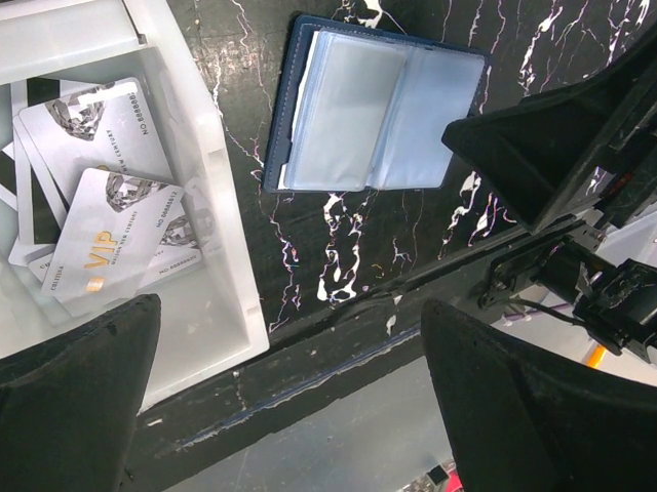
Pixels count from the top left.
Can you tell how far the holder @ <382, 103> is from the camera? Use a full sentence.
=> In this image, the depth of the holder @ <382, 103> is roughly 280 mm.
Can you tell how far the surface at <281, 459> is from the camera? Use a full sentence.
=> In this image, the depth of the surface at <281, 459> is roughly 497 mm.
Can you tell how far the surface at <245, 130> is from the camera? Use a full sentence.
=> In this image, the depth of the surface at <245, 130> is roughly 256 mm.
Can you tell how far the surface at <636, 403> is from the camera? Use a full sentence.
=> In this image, the depth of the surface at <636, 403> is roughly 62 mm.
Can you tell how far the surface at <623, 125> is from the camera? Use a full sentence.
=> In this image, the depth of the surface at <623, 125> is roughly 181 mm.
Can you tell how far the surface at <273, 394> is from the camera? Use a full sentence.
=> In this image, the depth of the surface at <273, 394> is roughly 423 mm.
